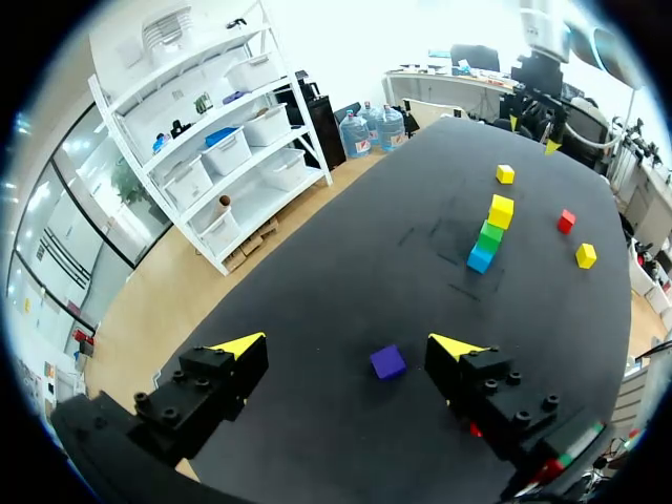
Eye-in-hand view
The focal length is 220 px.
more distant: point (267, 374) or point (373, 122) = point (373, 122)
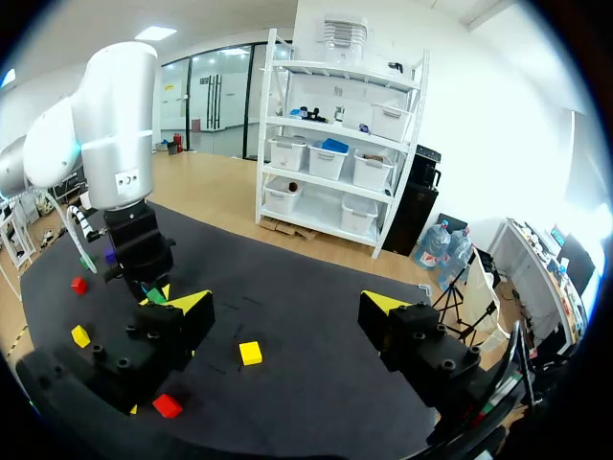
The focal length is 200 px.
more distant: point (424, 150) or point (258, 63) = point (258, 63)
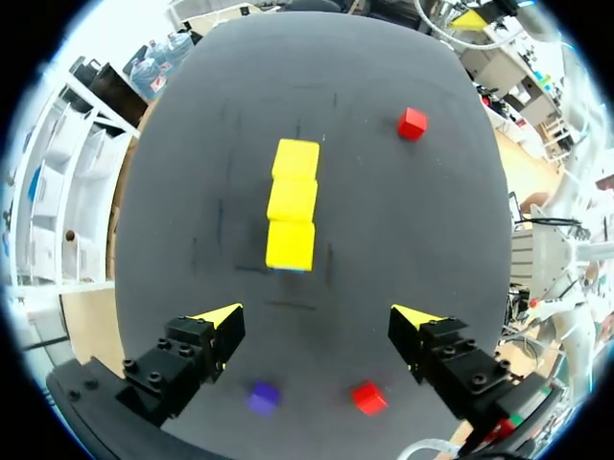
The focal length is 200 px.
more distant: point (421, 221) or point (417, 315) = point (421, 221)
